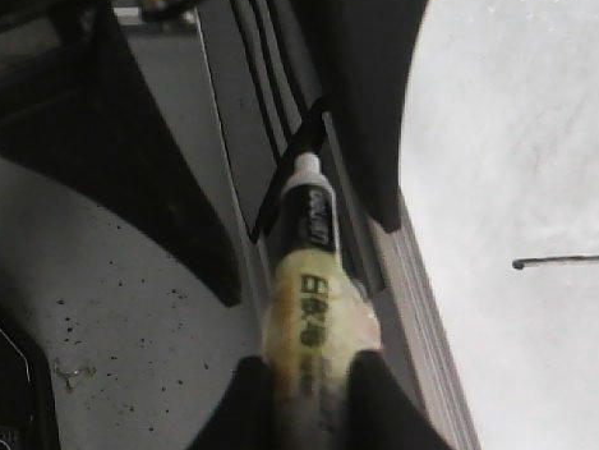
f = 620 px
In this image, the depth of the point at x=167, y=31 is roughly 1306 mm.
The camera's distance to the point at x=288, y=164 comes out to 524 mm.
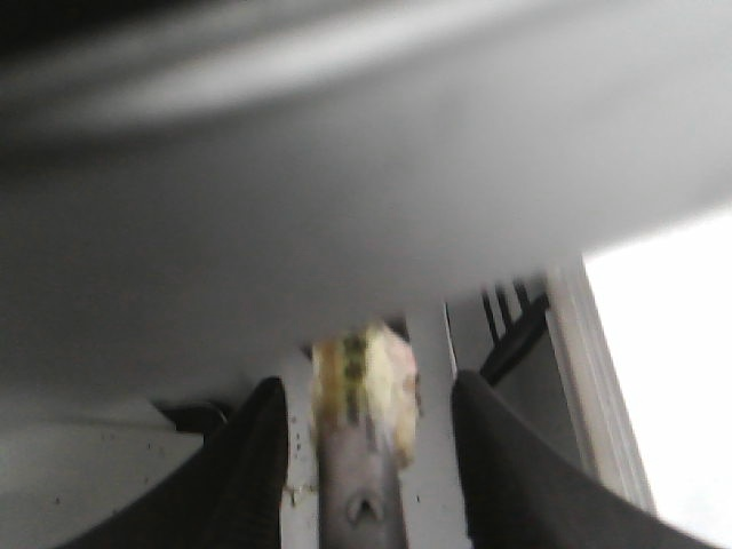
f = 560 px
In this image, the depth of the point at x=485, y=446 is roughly 87 mm.
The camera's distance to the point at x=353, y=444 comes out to 101 mm.
